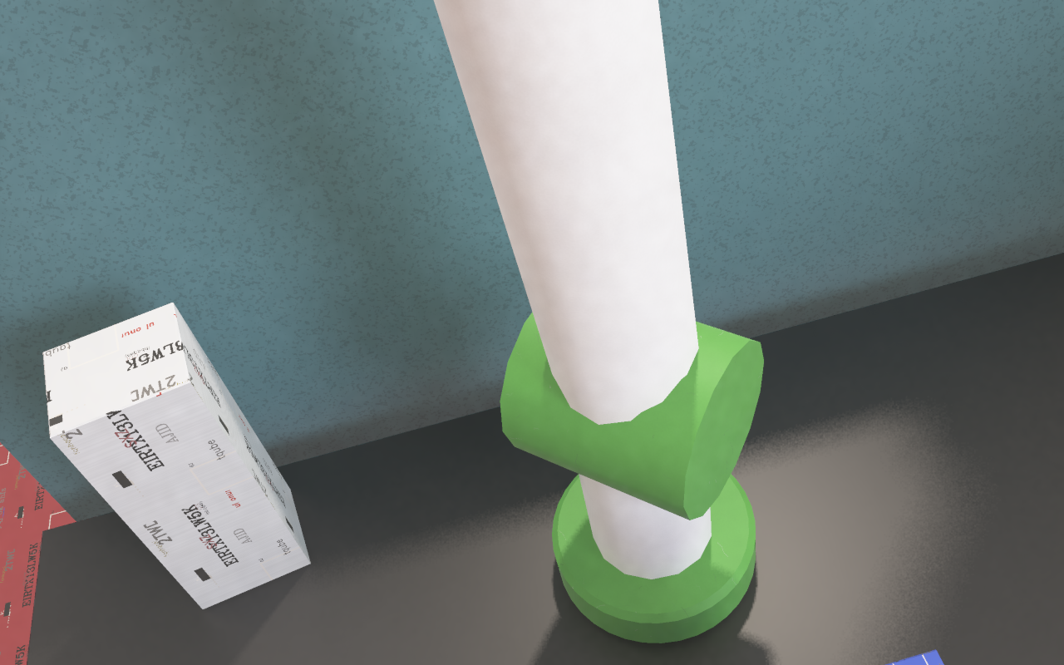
Q: When you look at this photo, can you tell me which of the two, the spot at (258, 563) or the box @ (174, 455), is positioned farther away from the camera that took it?
A: the spot at (258, 563)
Q: I need to know which of the spot at (687, 523) and the spot at (847, 344) is farther from the camera.
A: the spot at (847, 344)
Q: Can you tell how far the spot at (703, 351) is from the camera?
A: approximately 19.1 in
Q: How much distance separates the camera from the spot at (701, 583)?
A: approximately 23.7 in
Q: depth of the spot at (342, 104)
A: approximately 23.6 in
Q: How far from the camera would you say the spot at (635, 568) is?
A: approximately 23.7 in
Q: If you stretched a string from the spot at (701, 583) straight to the box @ (174, 455), how long would it be?
A: approximately 12.1 in
